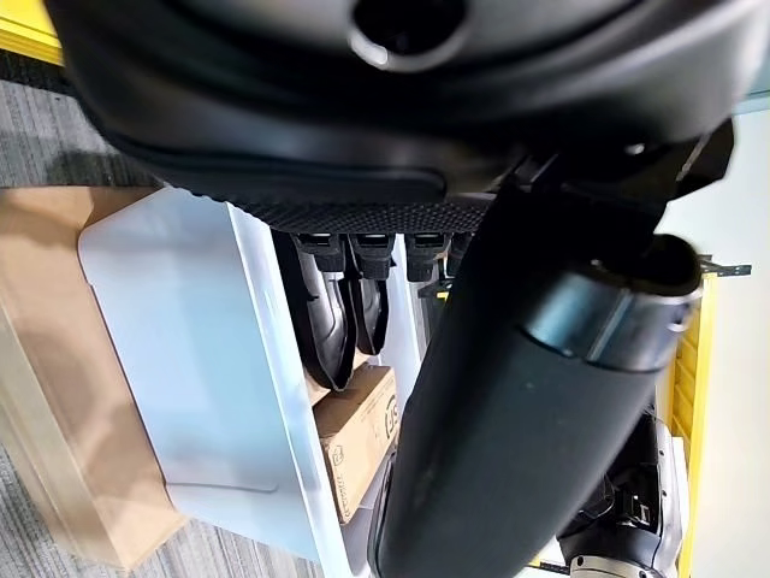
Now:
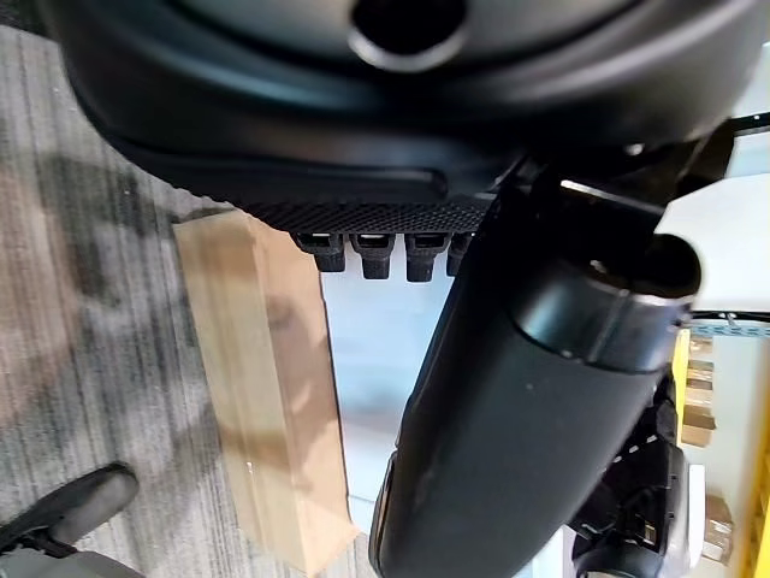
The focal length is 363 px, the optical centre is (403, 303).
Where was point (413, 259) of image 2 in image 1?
on the gripper
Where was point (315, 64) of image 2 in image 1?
on the gripper
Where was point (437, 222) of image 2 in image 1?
on the gripper
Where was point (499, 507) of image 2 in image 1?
on the gripper
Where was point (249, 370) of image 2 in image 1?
[2, 369]
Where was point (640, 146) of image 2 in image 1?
on the gripper
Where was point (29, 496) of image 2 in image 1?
out of view
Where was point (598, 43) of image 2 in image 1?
on the gripper
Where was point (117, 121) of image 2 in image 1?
on the gripper
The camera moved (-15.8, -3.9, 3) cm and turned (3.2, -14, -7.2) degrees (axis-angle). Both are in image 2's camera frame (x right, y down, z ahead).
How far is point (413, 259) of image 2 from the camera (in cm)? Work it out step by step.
Match in image 1: it moves with the camera, so can't triangulate
Depth ≈ 15.0 cm
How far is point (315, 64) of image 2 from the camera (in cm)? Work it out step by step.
Match in image 1: it moves with the camera, so can't triangulate
Depth ≈ 4.1 cm
